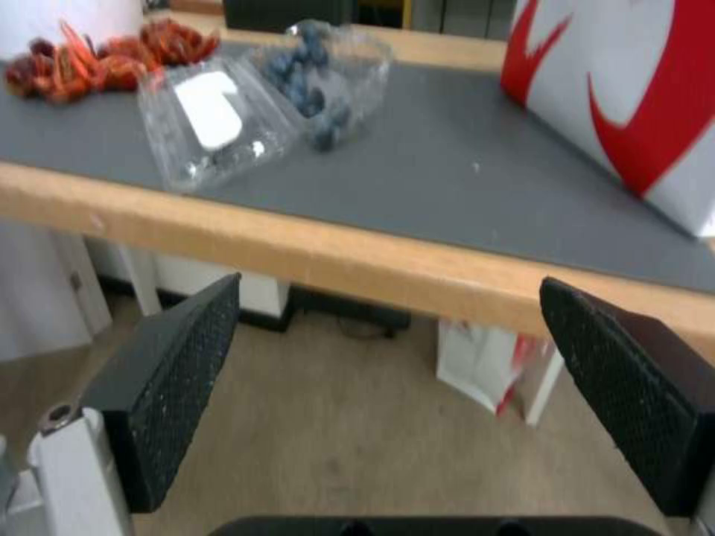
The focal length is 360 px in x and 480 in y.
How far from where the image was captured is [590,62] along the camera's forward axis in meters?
0.32

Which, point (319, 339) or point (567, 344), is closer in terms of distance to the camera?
point (567, 344)

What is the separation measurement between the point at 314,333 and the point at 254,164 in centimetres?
99.3

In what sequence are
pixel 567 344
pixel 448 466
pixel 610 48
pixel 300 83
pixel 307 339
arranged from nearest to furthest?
1. pixel 567 344
2. pixel 610 48
3. pixel 300 83
4. pixel 448 466
5. pixel 307 339

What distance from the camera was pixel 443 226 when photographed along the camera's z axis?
9.89 inches

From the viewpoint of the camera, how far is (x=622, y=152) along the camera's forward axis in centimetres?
30.0

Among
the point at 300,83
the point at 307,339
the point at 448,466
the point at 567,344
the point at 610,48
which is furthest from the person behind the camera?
the point at 307,339

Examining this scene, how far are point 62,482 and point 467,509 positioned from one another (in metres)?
0.99

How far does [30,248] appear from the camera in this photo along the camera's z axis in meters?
1.00

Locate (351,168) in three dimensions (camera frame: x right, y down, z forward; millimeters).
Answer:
(-6, -65, 305)

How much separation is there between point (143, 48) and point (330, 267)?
387 mm

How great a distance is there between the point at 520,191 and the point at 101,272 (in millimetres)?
1401

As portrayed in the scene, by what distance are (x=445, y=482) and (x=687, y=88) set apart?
0.85 meters

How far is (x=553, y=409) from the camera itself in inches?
43.10

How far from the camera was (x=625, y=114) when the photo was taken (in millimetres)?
291

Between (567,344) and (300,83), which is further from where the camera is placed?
(300,83)

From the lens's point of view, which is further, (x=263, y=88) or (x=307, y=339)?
(x=307, y=339)

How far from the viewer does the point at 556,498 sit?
92.3 cm

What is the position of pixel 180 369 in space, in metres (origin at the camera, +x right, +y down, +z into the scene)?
(-0.041, 0.017, 0.082)

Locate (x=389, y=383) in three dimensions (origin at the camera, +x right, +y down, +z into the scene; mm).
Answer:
(96, 263, 1128)

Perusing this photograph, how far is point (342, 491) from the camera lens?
2.990 feet

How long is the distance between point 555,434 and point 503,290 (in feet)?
3.35

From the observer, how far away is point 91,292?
3.845ft
